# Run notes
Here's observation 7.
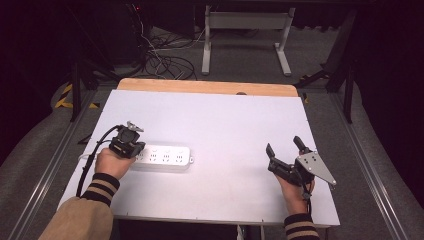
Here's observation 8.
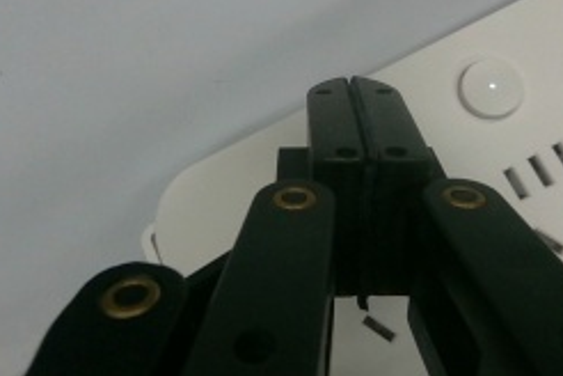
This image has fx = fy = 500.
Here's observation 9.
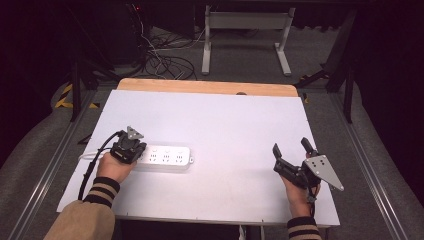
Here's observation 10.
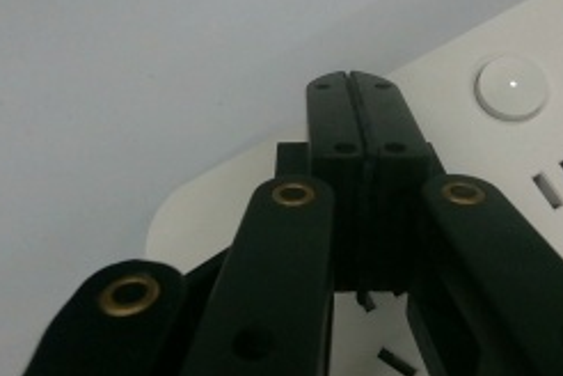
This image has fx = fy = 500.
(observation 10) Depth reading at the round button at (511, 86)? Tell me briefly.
About 10.7 cm from the camera.
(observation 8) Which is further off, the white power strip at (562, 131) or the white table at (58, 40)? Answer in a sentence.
The farther one is the white table.
